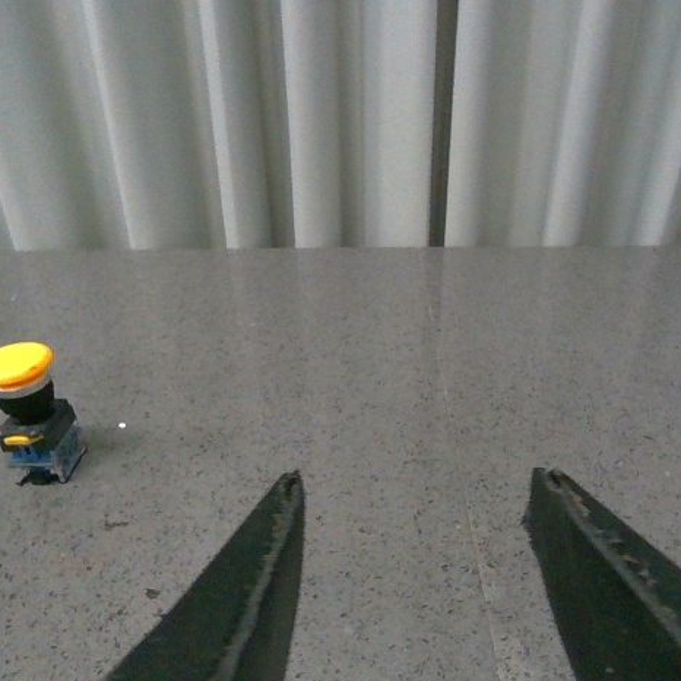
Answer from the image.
1. From the tips of the fingers, how far is it to the yellow cap at (13, 366)? Roughly is fine.
Approx. 0.28 m
